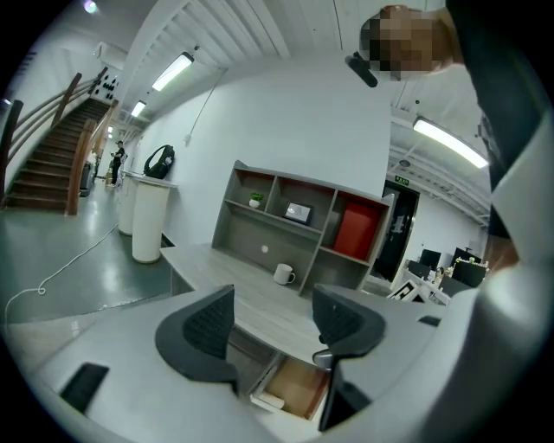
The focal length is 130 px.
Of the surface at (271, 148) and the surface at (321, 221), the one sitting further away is the surface at (271, 148).
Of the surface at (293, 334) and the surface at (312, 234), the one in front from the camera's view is the surface at (293, 334).
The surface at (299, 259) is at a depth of 0.74 m.
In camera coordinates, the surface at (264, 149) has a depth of 0.87 m.
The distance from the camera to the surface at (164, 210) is 0.99 m.
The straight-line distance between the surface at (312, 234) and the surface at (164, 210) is 1.30 m.
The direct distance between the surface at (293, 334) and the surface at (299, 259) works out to 0.43 m.
